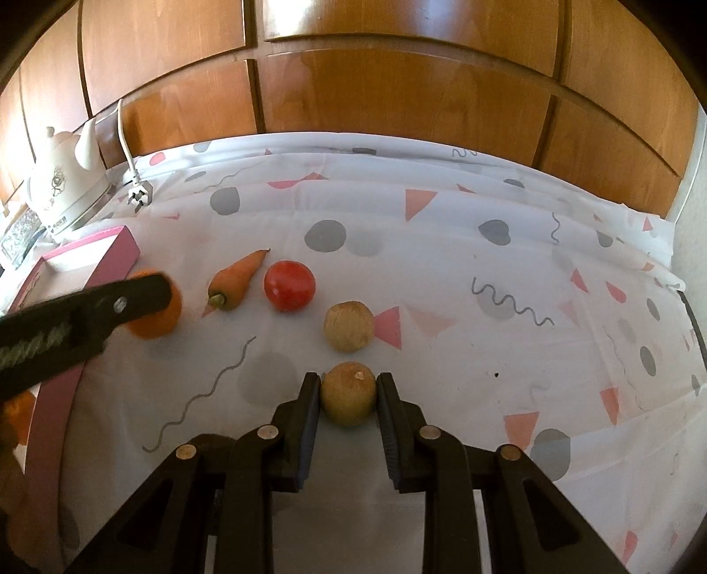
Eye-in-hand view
What is the Euclidean distance between the red tomato at [290, 286] and the patterned cloth at [486, 287], in centimeters? No need to be exact. Write numbers in words.
Thirteen centimetres.
So how far away from us is the carrot at [237, 280] in this picture, in centimeters? No need to be exact. Write numbers in words.
Fifteen centimetres.
Taking depth into account, what's the distance between the orange at [161, 320] and the small tan round fruit at [348, 399], in centimeters? No need to be exact. Write numbers in words.
Ten centimetres.
Is the red tomato at [290, 286] nearer to the camera than the patterned cloth at [486, 287], or the other way round?
The red tomato.
